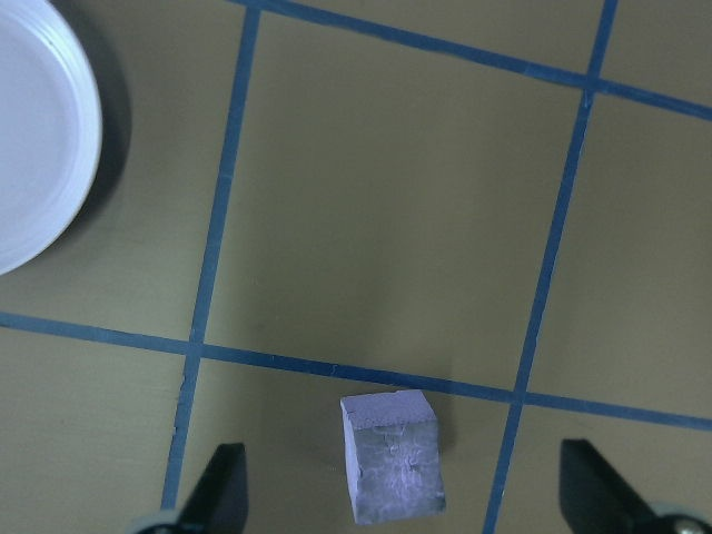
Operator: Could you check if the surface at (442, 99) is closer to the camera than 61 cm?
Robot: yes
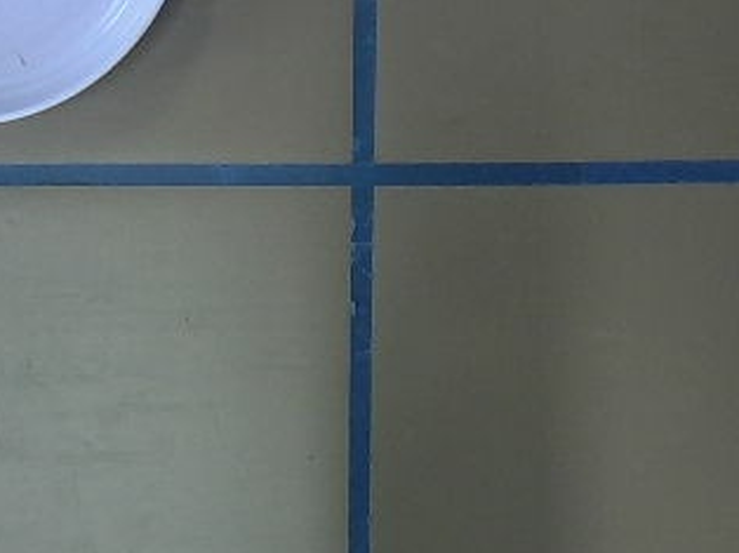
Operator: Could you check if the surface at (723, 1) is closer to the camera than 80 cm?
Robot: yes
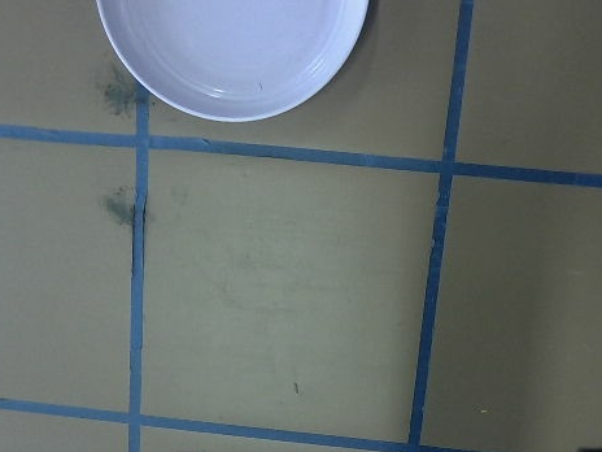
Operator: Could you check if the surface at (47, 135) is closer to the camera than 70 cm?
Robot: yes
